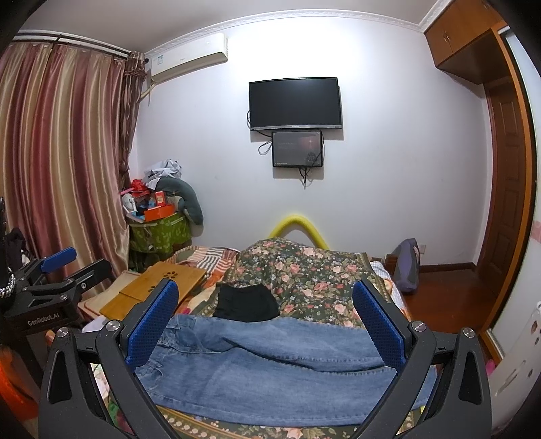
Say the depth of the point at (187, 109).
Roughly 169.7cm.

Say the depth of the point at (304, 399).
Roughly 30.4cm.

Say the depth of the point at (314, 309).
Roughly 63.9cm.

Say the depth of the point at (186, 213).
Roughly 187.1cm.

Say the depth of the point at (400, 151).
Roughly 140.6cm.

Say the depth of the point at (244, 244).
Roughly 197.1cm.

